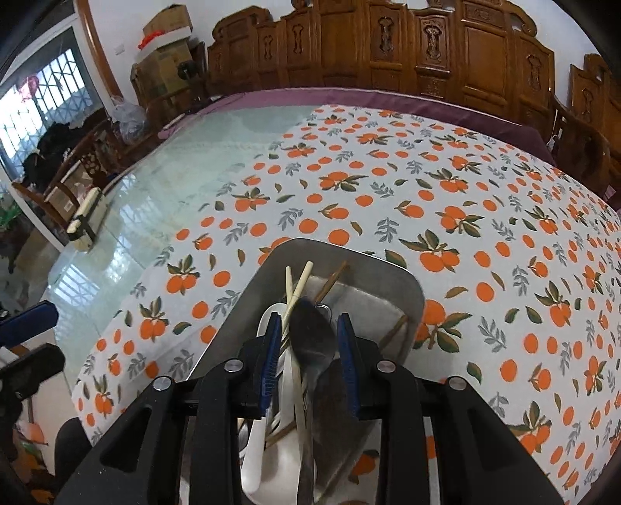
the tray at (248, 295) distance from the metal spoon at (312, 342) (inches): 3
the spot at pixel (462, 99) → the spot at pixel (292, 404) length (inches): 47
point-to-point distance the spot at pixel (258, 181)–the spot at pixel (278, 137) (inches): 6
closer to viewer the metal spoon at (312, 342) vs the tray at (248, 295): metal spoon
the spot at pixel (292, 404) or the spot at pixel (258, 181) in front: spot at pixel (292, 404)
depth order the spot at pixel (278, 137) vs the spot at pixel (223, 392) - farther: spot at pixel (278, 137)
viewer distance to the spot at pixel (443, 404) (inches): 2
